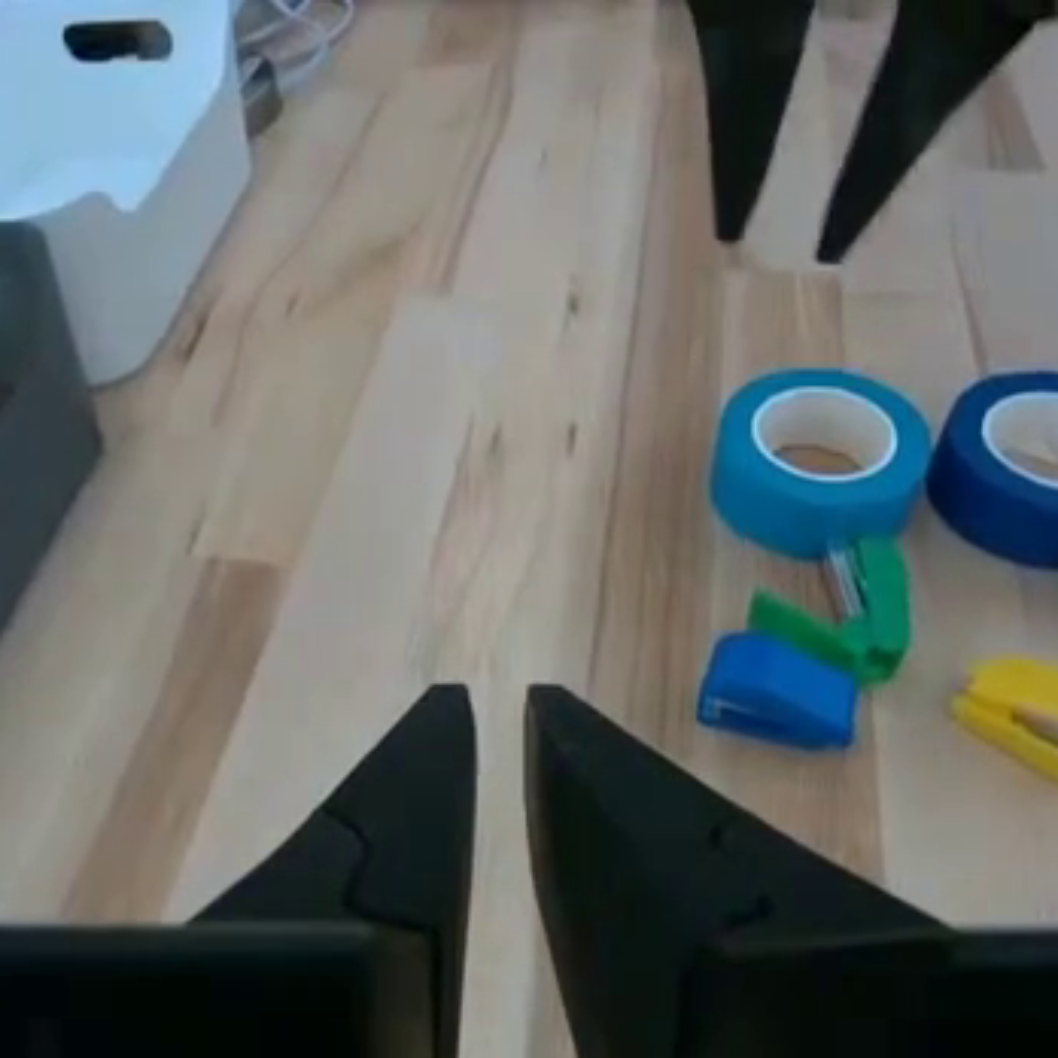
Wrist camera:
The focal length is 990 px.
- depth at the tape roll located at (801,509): 11.4 in.
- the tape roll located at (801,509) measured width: 2.3 in.
